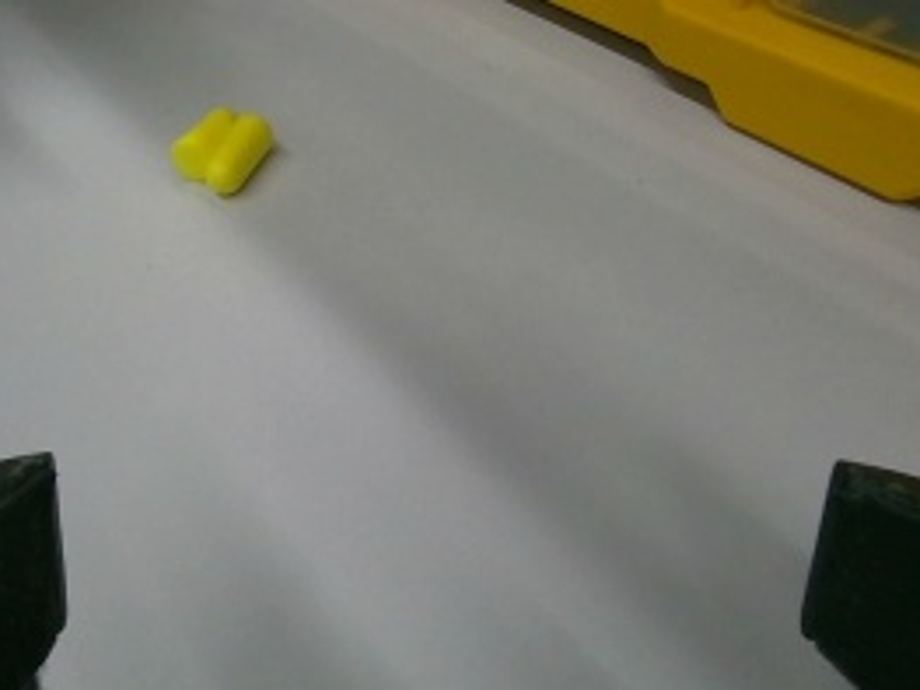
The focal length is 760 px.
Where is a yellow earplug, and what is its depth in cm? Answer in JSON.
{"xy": [218, 148], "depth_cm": 21.6}
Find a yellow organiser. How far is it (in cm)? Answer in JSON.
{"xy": [900, 96], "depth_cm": 17.0}
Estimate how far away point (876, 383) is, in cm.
15.4
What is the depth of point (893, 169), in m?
0.178
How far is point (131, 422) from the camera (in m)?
0.174
